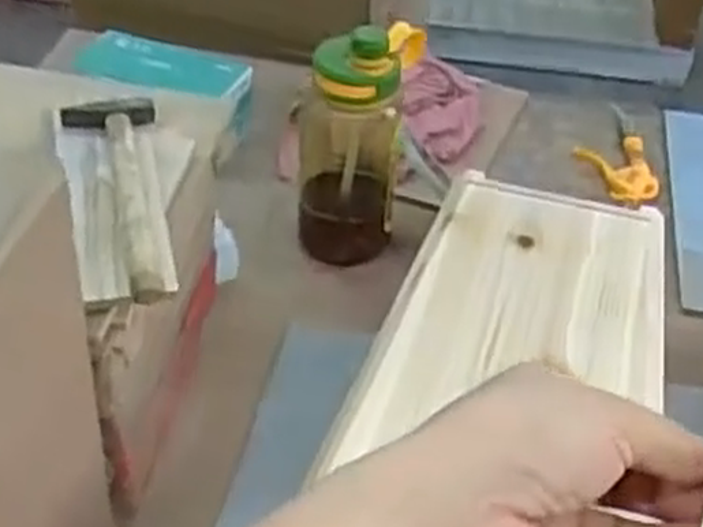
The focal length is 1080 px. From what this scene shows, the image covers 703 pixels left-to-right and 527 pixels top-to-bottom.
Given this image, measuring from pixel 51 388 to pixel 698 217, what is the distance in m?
0.811

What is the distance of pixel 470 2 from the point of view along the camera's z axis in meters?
2.782

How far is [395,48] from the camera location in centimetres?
104.0

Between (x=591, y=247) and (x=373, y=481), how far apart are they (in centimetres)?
67.9

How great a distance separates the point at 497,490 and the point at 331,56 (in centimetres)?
75.0

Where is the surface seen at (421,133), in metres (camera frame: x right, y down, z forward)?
(0.083, -0.156, 1.294)

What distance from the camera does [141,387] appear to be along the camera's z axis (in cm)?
85.9

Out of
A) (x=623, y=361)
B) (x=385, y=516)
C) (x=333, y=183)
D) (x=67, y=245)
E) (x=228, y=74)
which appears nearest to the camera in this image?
(x=385, y=516)

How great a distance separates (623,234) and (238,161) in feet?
1.701

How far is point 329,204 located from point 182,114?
0.216 metres

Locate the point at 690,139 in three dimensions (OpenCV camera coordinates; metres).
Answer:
(0.419, -0.153, 1.327)

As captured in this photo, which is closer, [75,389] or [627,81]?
[75,389]

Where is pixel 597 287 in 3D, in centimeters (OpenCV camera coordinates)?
(20.7, 2.0, 90.6)

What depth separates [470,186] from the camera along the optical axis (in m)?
1.014

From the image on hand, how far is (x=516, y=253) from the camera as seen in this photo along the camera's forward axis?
0.938 meters

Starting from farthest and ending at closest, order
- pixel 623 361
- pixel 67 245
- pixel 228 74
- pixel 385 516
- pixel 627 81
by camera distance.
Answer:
pixel 627 81 → pixel 228 74 → pixel 623 361 → pixel 67 245 → pixel 385 516

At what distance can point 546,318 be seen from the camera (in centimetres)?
87.6

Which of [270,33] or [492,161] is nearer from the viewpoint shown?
[492,161]

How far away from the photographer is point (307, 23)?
151.6 centimetres

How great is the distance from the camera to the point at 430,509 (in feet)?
1.026

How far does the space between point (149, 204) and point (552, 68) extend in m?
2.024

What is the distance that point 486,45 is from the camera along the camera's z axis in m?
2.709

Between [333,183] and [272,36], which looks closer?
[333,183]
